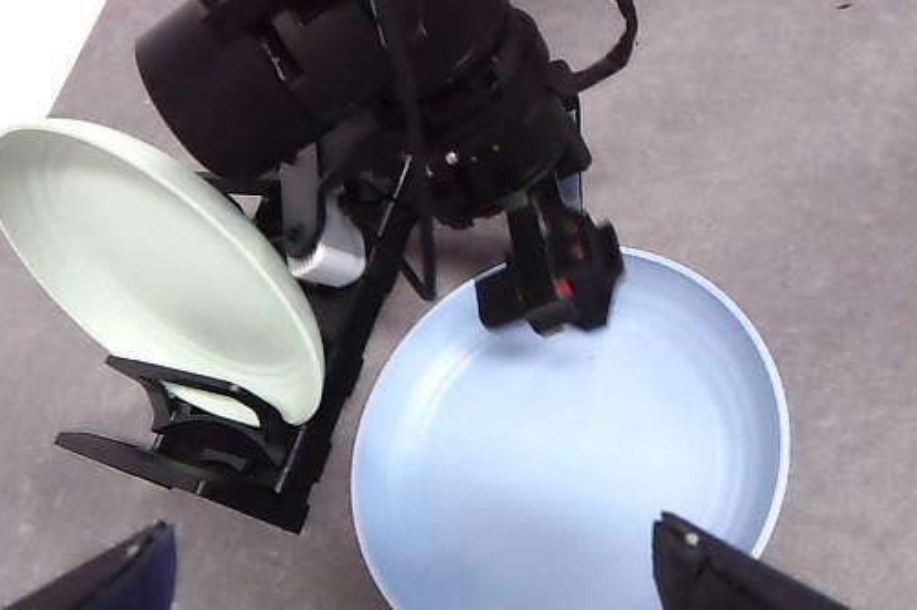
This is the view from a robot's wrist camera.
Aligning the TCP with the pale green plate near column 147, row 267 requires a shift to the left.
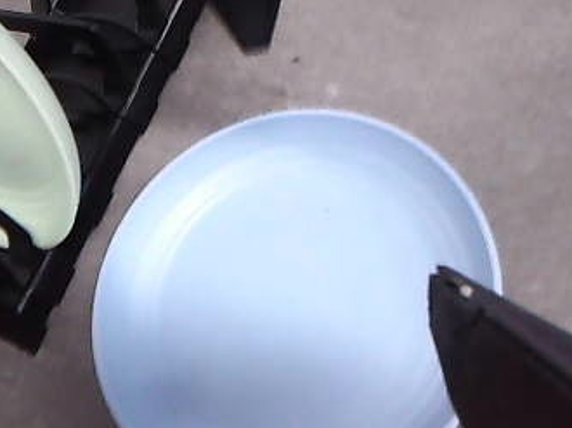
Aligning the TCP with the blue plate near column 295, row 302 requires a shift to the right.
